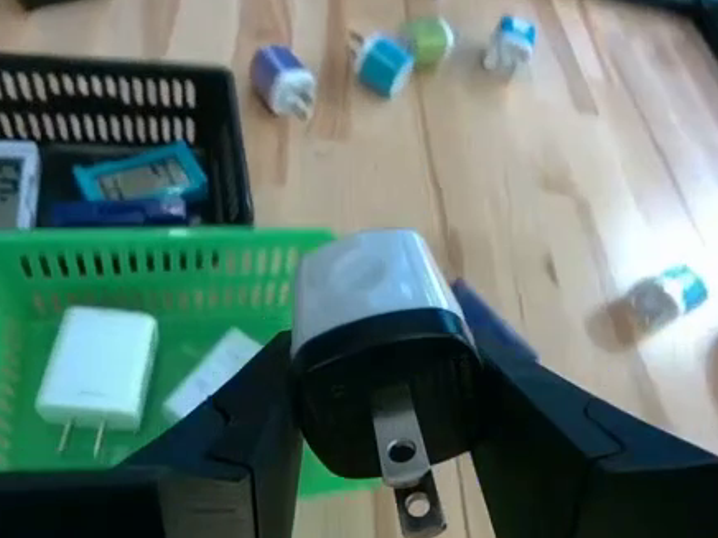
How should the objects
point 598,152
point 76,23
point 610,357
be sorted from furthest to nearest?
point 598,152 > point 76,23 > point 610,357

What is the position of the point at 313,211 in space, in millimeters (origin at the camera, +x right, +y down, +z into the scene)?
(-28, -35, 324)

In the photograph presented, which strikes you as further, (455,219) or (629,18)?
(629,18)

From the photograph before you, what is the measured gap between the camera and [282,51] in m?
0.353

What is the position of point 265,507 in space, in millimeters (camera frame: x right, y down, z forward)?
(-12, 30, 67)

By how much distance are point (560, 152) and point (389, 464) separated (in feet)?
1.284

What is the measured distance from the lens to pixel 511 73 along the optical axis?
1.479 feet

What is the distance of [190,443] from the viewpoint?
6.3 cm

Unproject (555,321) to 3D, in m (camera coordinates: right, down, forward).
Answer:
(0.118, 0.032, 0.328)

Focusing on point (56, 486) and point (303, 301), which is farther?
point (303, 301)

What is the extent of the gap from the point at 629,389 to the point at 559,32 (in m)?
0.365

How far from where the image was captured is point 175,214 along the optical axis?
0.828ft

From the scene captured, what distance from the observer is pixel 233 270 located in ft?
0.810

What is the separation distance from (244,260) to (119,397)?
7.8 centimetres

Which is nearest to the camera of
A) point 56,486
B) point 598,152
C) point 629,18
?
point 56,486

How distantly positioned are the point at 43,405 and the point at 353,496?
0.443 ft

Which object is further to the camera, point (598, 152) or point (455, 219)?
point (598, 152)

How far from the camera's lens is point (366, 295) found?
0.283ft

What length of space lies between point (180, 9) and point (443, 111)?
21.1 centimetres

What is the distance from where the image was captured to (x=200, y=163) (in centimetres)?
30.8

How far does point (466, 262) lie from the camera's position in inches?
13.17

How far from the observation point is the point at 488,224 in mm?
356

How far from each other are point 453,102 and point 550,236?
0.131m
